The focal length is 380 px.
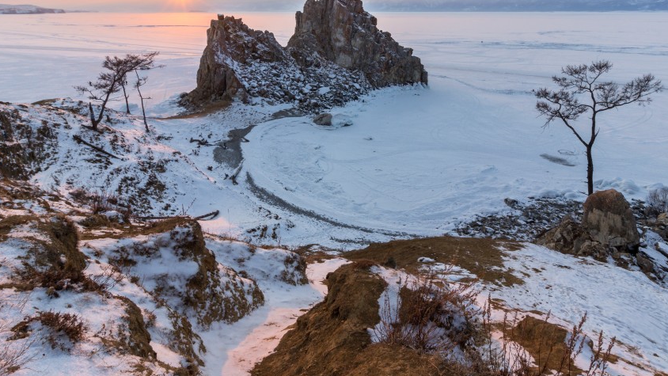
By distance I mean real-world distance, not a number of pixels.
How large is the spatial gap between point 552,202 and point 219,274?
68.5 ft

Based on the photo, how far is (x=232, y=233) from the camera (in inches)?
664

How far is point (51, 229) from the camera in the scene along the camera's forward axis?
5.79 meters

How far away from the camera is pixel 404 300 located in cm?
533

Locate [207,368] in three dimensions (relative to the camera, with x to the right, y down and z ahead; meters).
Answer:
(-1.78, 2.54, 5.40)

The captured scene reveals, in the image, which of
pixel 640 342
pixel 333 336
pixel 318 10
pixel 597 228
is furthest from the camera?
pixel 318 10

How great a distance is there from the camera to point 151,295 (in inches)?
237

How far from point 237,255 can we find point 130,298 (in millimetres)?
4069

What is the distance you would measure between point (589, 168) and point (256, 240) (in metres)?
17.3

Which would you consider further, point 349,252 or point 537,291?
point 349,252

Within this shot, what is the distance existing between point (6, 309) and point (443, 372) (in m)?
4.59

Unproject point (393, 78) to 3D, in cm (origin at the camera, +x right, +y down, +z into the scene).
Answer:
(828, -1515, 5311)

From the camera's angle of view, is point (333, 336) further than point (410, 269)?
No

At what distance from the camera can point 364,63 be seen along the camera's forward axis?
5412 centimetres

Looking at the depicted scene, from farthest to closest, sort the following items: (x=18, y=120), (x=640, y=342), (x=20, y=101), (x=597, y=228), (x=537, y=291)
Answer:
(x=20, y=101) > (x=18, y=120) > (x=597, y=228) > (x=537, y=291) > (x=640, y=342)

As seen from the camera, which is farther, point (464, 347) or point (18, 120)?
point (18, 120)

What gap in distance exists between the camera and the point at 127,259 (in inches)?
272

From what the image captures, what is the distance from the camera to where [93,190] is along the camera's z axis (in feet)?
57.1

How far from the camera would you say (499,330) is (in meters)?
6.46

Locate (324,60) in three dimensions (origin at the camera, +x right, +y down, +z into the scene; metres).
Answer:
(-1.28, -17.77, 53.41)

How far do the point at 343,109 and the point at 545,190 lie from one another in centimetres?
2486

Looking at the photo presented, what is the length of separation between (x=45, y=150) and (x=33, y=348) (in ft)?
62.1

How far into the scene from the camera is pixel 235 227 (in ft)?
58.0
